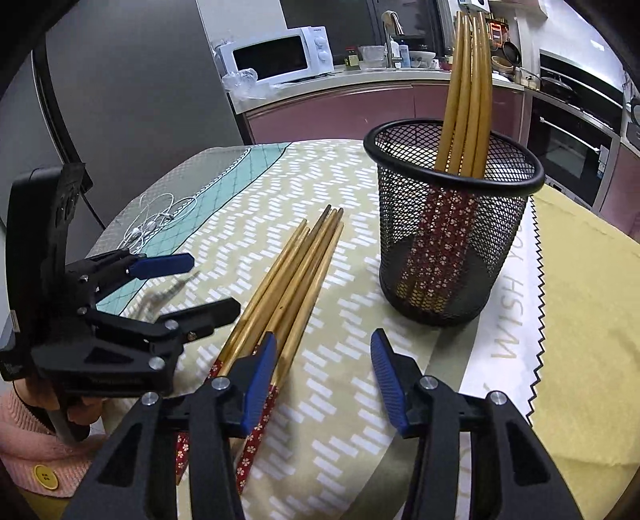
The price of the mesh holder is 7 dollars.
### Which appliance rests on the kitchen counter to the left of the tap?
A white microwave

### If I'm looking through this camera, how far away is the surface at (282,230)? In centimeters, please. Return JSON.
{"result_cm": 22.8}

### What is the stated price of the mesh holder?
7 dollars

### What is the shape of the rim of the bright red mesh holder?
The mesh holder is black rather than red, and its rim is round.

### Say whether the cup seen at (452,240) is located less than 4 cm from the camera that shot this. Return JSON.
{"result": false}

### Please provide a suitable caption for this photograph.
A gripper reaches towards a bundle of wooden sticks on a table covered with patterned fabric in a kitchen.

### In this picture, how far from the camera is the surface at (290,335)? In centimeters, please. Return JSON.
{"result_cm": 15.0}

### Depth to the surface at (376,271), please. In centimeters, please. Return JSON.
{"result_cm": 17.4}

